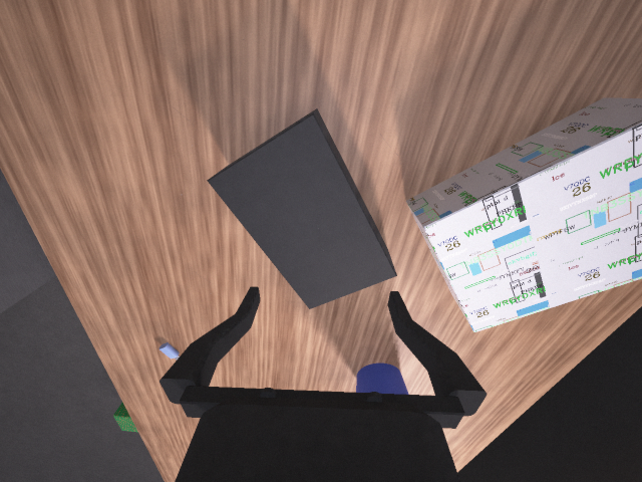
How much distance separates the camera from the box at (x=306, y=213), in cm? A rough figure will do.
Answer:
17 cm
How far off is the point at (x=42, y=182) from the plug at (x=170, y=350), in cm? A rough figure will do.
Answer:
21 cm
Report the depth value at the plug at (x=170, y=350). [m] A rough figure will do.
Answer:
0.31 m
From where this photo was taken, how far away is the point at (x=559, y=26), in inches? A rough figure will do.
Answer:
6 in
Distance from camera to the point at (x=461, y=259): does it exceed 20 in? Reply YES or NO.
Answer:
NO
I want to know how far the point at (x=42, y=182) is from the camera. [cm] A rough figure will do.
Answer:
21 cm
